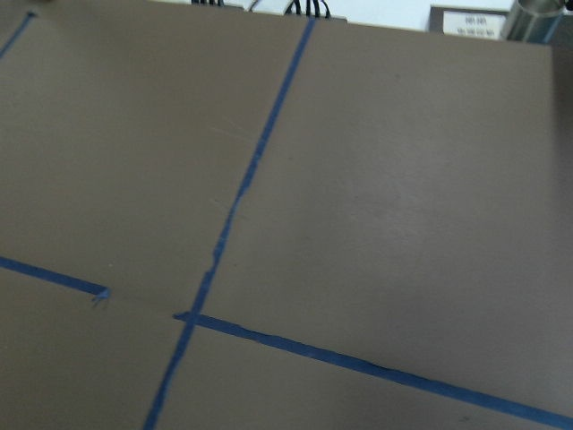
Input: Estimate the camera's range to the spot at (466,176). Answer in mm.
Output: It's roughly 415 mm from the lens.
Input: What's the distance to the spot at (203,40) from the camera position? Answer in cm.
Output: Roughly 53.3 cm.
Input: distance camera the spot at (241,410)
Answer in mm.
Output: 339 mm or so.
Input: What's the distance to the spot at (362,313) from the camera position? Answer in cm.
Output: 36.5 cm from the camera.
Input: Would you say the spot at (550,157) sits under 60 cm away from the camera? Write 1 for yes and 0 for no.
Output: 1
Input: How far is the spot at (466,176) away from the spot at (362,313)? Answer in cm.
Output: Around 17.6 cm.
